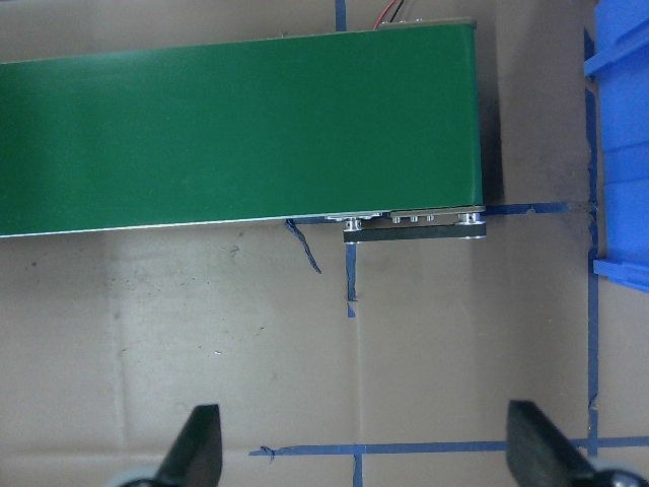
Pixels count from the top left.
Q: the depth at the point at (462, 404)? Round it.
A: The point at (462, 404) sits about 0.48 meters away.
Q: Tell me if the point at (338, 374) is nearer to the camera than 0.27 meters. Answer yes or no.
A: No
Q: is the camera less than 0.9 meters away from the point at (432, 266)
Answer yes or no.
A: Yes
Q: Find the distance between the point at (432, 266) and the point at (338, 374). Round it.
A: Best guess: 0.15 meters.
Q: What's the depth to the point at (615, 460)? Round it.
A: Close to 0.48 meters.
